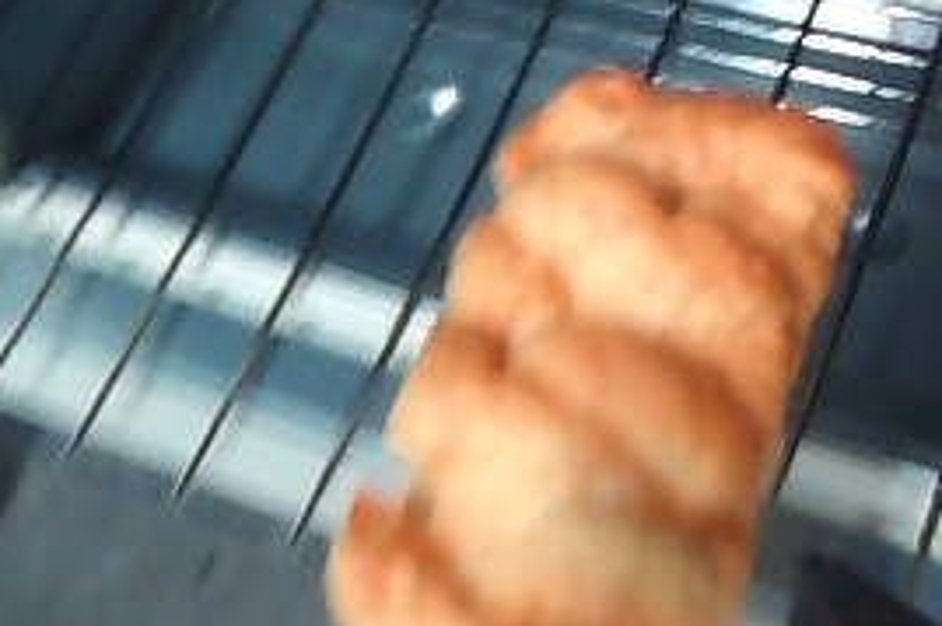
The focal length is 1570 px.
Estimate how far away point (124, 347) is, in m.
0.354
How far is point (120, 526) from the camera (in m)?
0.351
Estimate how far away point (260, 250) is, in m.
0.336
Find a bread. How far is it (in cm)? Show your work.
Position in the image: (607, 396)
Edges: (426, 343), (774, 472)
Apparent size = sqrt((774 - 426)^2 + (472 - 343)^2) = 371 px
Actual size: about 5.2 cm
Distance from the camera = focal length * actual size / apparent size = 1570 * 5.2 / 371 = 22.0 cm
